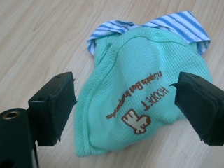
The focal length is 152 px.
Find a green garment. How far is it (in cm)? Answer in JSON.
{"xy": [138, 94], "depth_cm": 13.9}
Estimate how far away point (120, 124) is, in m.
0.14
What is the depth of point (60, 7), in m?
0.24
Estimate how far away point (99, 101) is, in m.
0.17
